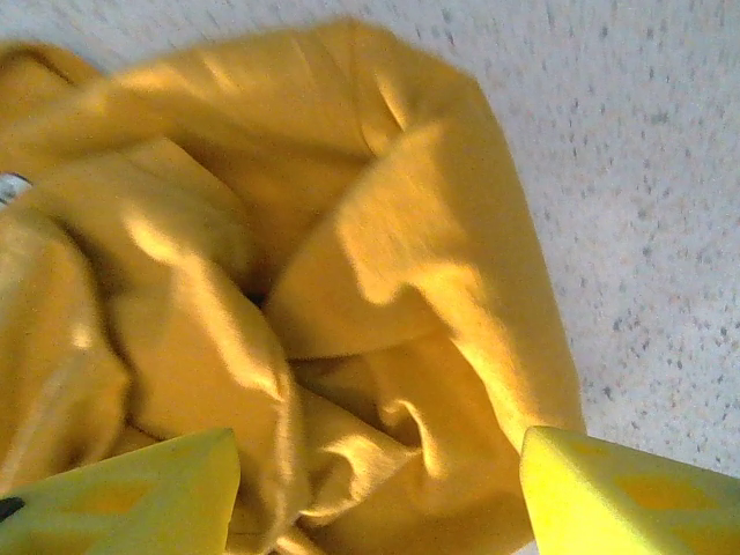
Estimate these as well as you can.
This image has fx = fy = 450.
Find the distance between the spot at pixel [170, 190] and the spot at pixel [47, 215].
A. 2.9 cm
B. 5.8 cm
B
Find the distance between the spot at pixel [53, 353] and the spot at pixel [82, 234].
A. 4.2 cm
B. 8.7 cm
A
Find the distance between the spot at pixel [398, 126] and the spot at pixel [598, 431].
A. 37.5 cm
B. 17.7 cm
B
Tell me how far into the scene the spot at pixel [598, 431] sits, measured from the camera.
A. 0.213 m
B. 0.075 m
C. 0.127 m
A
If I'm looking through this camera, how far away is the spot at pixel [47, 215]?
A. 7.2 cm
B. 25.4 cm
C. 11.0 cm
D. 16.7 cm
D
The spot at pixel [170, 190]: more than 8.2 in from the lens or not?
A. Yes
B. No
B
